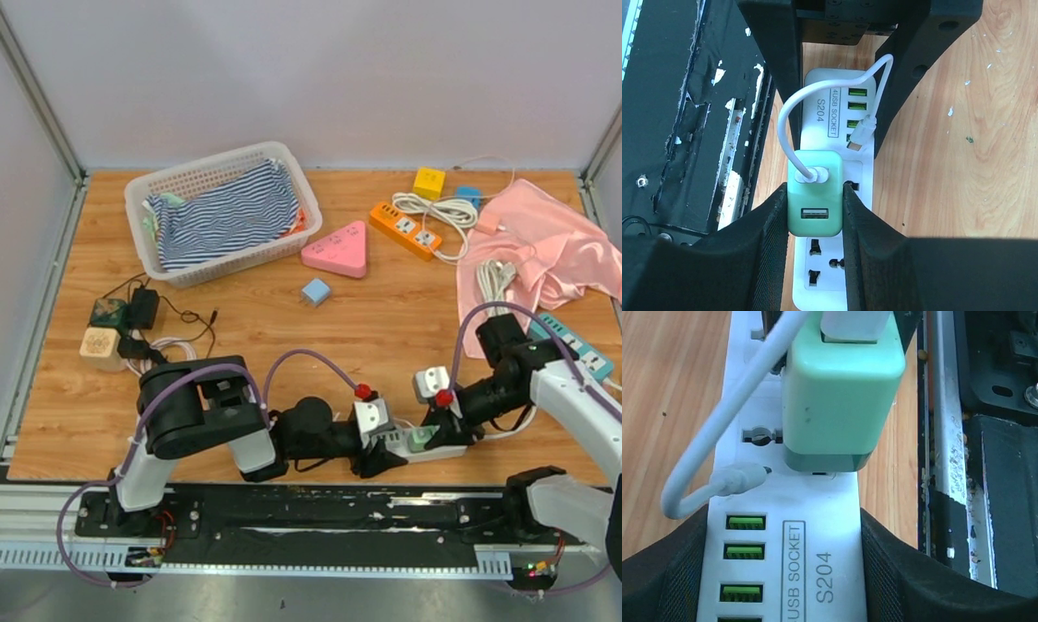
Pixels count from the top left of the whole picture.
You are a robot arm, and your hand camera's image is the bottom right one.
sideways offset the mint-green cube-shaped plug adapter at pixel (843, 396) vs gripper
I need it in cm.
1.3 centimeters to the right.

